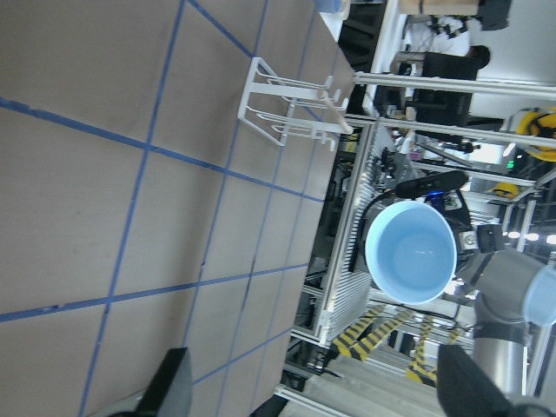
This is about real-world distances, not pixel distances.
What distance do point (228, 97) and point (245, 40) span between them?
0.12 m

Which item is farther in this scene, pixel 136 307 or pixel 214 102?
pixel 214 102

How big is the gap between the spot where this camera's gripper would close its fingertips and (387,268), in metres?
0.28

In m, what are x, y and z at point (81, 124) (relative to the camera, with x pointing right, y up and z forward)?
(-0.249, 0.107, 0.504)

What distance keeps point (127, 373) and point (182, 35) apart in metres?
0.57

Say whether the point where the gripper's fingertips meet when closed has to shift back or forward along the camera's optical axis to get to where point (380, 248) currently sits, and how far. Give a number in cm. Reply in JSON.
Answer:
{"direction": "forward", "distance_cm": 26.5}

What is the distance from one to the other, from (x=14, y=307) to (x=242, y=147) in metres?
0.53

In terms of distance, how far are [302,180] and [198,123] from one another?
1.885 ft

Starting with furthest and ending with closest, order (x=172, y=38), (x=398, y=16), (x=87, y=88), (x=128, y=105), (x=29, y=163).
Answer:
(x=398, y=16)
(x=172, y=38)
(x=128, y=105)
(x=87, y=88)
(x=29, y=163)

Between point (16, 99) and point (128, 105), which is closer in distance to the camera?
point (16, 99)

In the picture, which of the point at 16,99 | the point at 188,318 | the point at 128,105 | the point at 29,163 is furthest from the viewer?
the point at 188,318

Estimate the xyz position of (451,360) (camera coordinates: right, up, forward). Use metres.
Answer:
(0.057, -0.050, 0.133)

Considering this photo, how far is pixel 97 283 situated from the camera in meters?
0.58

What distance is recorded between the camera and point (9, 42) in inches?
16.00

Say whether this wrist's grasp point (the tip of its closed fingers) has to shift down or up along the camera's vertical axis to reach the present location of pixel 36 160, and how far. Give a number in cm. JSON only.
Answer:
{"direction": "up", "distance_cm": 11.5}

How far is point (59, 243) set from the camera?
20.15 inches

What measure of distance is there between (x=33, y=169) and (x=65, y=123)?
2.64 inches

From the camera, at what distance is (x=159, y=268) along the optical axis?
70.6 cm

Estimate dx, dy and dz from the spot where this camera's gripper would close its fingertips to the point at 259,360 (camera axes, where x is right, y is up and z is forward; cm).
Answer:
(-7.7, -40.2, 107.4)

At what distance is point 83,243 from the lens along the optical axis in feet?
1.79

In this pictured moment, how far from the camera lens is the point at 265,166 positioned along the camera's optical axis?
3.257 feet

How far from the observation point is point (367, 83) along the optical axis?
1494 millimetres

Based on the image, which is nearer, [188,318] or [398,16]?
[188,318]

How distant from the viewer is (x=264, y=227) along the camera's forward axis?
1.07 meters

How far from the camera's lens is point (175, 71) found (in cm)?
63.2

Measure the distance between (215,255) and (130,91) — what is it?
0.41 m

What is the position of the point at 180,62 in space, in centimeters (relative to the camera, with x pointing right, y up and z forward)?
(-15.9, 23.5, 64.0)
